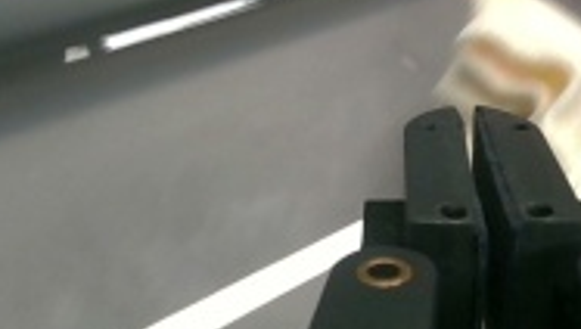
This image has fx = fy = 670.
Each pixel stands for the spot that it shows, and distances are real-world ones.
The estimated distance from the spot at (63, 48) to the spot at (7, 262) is 2.1 in.
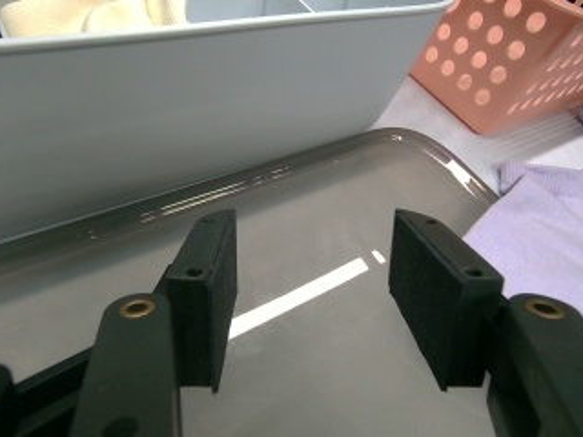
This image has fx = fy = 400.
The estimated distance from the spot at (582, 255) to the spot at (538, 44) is 4.3 in.
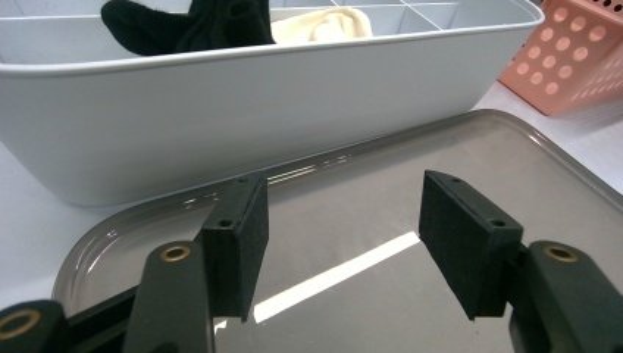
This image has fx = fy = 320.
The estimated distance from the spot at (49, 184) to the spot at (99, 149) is 1.3 in.
